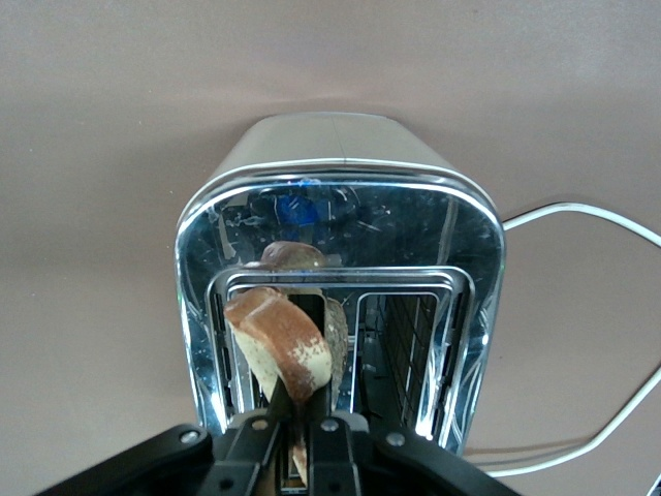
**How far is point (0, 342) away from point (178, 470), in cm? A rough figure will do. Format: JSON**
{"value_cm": 41}

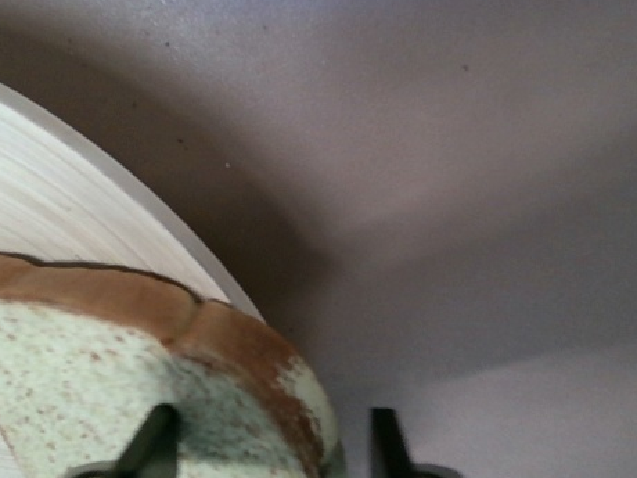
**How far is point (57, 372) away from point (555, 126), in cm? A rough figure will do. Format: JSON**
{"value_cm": 16}

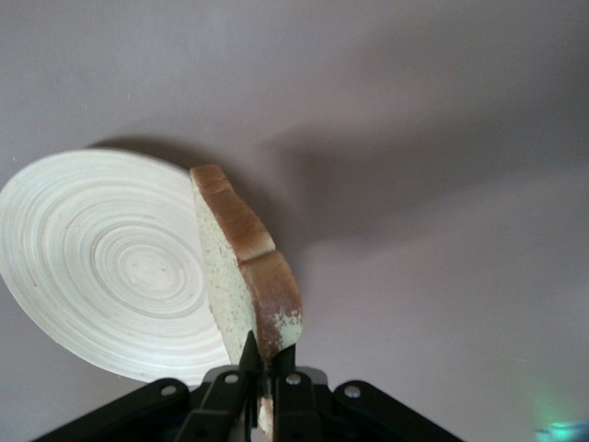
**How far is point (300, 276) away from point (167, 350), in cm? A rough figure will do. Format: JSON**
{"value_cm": 21}

